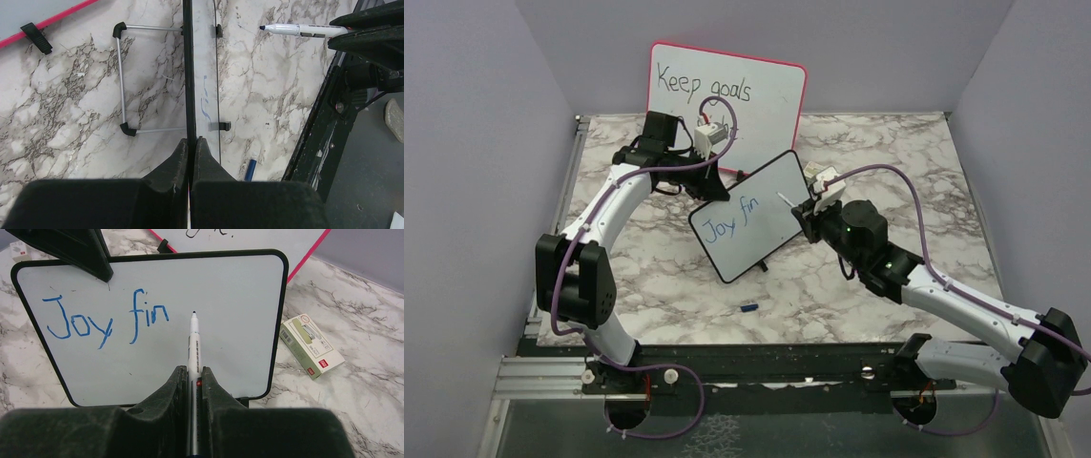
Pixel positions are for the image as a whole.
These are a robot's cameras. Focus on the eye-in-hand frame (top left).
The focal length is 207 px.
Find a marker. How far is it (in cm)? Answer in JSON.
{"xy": [300, 30], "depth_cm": 17.0}
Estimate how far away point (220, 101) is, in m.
0.366
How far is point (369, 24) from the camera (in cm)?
16.9
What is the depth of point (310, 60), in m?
0.477
